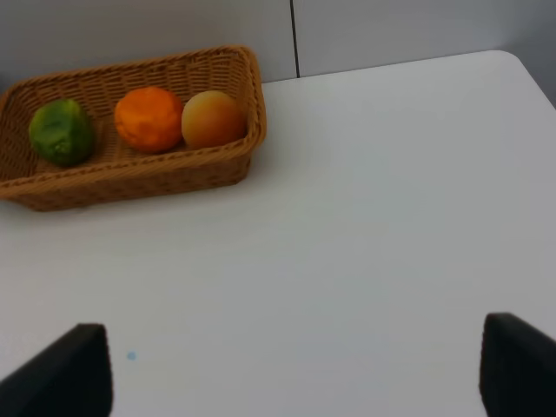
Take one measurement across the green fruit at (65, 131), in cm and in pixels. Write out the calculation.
Actual size ≈ 6.4 cm
Endpoints: (34, 147), (90, 119)
Size in the image = √((90 − 34)² + (147 − 119)²) = 63 px
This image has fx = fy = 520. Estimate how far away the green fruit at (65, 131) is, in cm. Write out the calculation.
Depth = focal length × actual size ÷ size in the image = 520 × 6.4 ÷ 63 = 52.8 cm
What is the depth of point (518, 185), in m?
0.509
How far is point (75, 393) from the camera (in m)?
0.102
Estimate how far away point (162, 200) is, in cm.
55.7
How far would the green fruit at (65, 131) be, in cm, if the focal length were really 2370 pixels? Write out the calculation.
Depth = focal length × actual size ÷ size in the image = 2370 × 6.4 ÷ 63 = 240.8 cm
